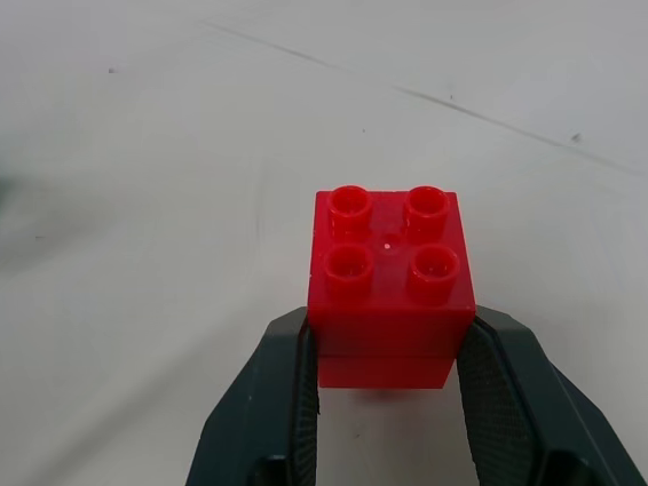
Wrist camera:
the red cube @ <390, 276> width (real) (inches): 1.2
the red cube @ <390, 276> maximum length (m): 0.042
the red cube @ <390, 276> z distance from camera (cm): 8.4
